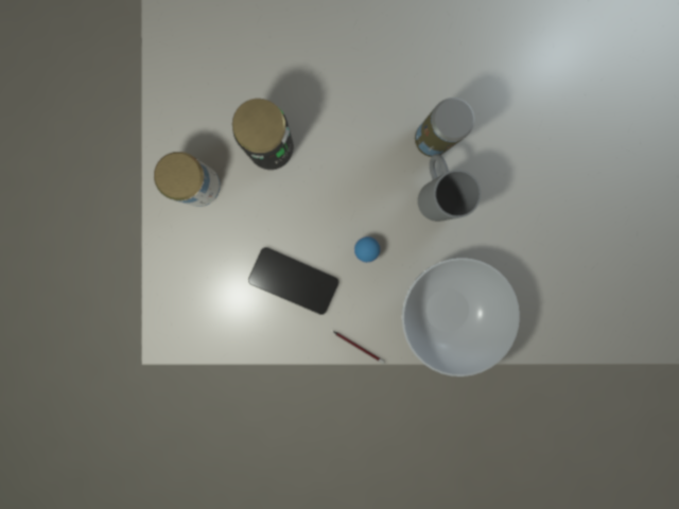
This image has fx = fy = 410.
Distance from camera: which is greater, the can @ column 445, row 126 or the bowl @ column 460, row 317?
Of the pair the can @ column 445, row 126 and the bowl @ column 460, row 317, the one farther out is the bowl.
How far is the ball @ column 367, row 249 from where the picture was taken?
Looking through the camera, the ball @ column 367, row 249 is about 68.8 centimeters away.
Is the surface at column 638, row 117 farther from the camera than the surface at column 440, row 419, or is it the other way around?
Seen from the camera, of the surface at column 638, row 117 and the surface at column 440, row 419 the further one is the surface at column 440, row 419.
So how much further back is the surface at column 491, row 372 than the surface at column 437, row 285, then?
Measured from the camera, the surface at column 491, row 372 sits behind the surface at column 437, row 285 by 96.3 centimeters.
Could you estimate how far the phone @ column 293, row 280 is from the camera?
The distance between the camera and the phone @ column 293, row 280 comes out to 72.1 centimeters.
Tell me the distance between the camera and the surface at column 384, row 75.
The range from the camera to the surface at column 384, row 75 is 72.6 centimeters.
